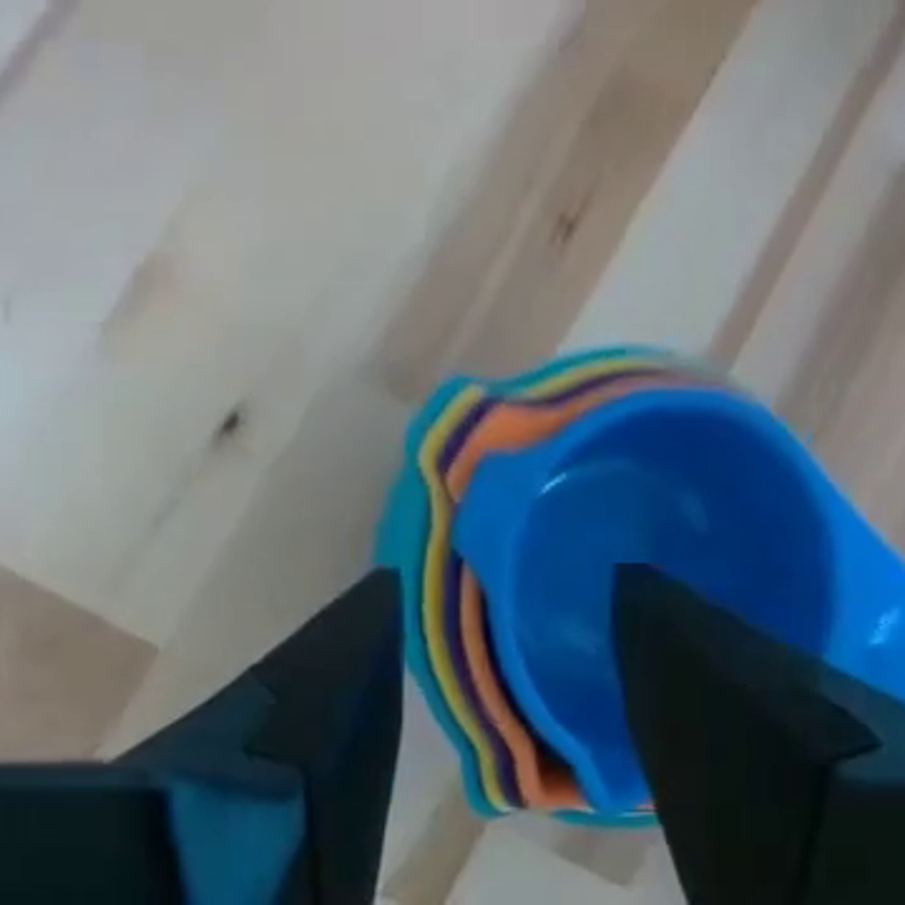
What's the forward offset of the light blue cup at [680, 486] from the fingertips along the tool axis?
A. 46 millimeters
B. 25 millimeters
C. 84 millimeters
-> A
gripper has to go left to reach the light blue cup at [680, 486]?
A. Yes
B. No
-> B
